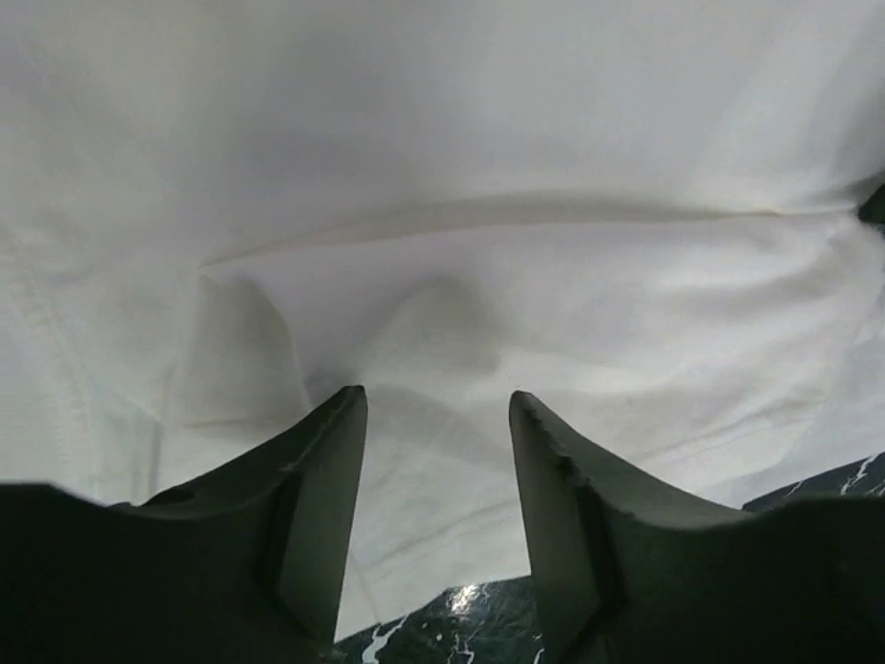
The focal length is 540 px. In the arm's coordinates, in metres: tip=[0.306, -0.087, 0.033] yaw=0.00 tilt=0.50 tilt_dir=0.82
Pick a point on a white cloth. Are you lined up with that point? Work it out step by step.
White cloth: at (238, 238)
Going straight down, the gripper lands at: (427, 390)
Gap right in the picture ≈ -0.044 m
Gap up in the picture ≈ 0.050 m
Picture right, in the arm's axes = (cos(yaw), sin(yaw)) = (cos(0.00), sin(0.00)) = (1.000, 0.000)
Picture up, in the arm's axes = (-sin(yaw), cos(yaw)) = (0.000, 1.000)
Move = gap right × picture right + gap up × picture up = -0.044 × (1.000, 0.000) + 0.050 × (0.000, 1.000) = (-0.044, 0.050) m
New position = tip + move = (0.306, -0.087) + (-0.044, 0.050) = (0.262, -0.037) m
Distance to move = √((-0.044)² + 0.050²) = 0.067 m
Lined up (within 0.02 m)? 0.067 ≥ 0.02, so no
